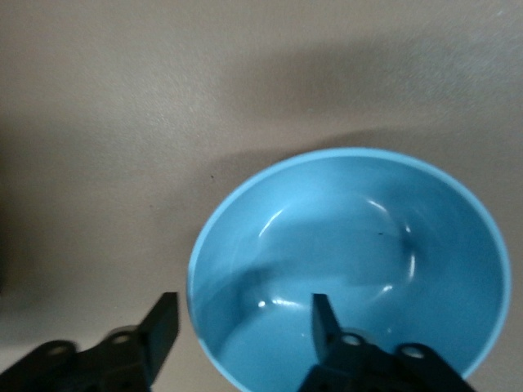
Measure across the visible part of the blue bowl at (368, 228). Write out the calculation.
Real span: about 13.9 cm
Opposite edges: (188, 280), (507, 254)
Span in pixels = sqrt((507 - 188)^2 + (280 - 254)^2) = 320 px
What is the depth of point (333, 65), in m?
0.15
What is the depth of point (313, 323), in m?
0.15
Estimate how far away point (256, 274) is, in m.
0.18
